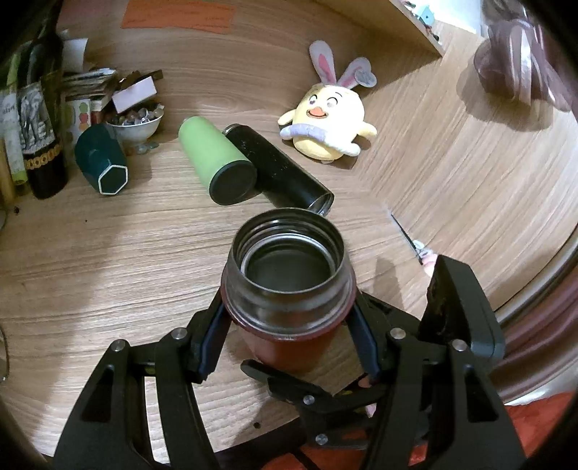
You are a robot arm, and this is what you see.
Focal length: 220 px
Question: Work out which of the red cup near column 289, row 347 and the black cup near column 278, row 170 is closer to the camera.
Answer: the red cup

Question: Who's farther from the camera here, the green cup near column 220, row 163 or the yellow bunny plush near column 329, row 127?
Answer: the yellow bunny plush

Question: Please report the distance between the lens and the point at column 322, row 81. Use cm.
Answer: 43.3 centimeters

